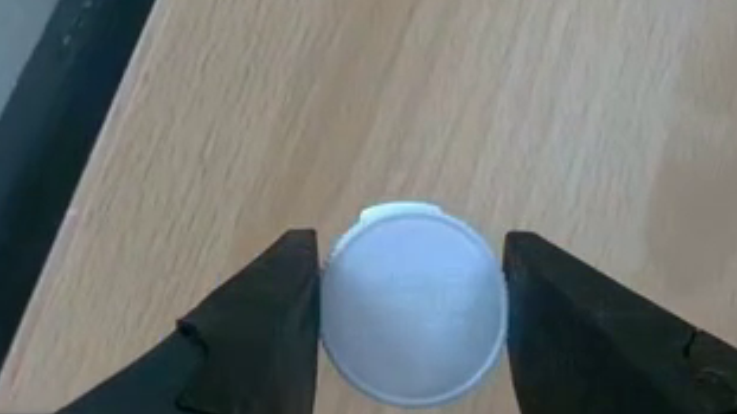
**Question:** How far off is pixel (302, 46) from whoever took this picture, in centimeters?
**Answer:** I'd estimate 16.9 centimeters.

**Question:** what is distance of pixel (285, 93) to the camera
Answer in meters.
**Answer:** Depth: 0.167 meters.

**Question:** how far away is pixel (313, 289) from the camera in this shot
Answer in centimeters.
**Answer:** I'd estimate 9.1 centimeters.

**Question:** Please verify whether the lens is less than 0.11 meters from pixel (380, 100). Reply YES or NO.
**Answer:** NO.

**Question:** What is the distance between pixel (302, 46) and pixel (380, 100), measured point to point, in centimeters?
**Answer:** About 2.1 centimeters.

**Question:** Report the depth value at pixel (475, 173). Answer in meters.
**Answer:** Depth: 0.170 meters.

